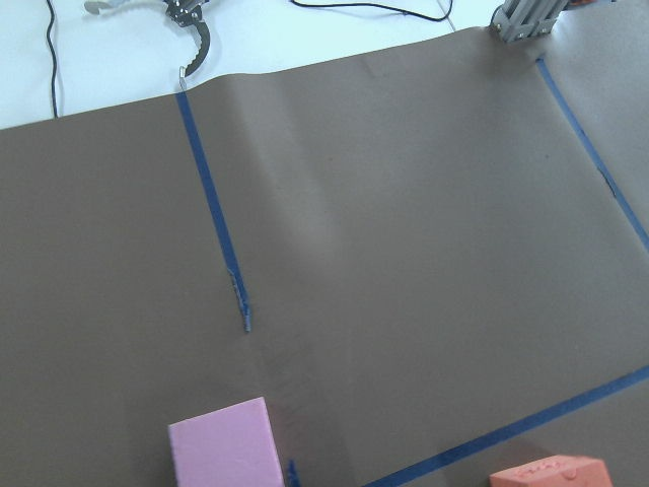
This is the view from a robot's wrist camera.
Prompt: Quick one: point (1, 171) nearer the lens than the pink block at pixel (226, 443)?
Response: no

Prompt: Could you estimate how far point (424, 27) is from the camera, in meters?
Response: 0.556

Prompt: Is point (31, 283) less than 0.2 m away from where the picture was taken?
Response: no

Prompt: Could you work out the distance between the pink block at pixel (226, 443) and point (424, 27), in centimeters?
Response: 49.3

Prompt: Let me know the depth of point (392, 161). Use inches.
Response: 17.7

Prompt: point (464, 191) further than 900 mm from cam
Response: no

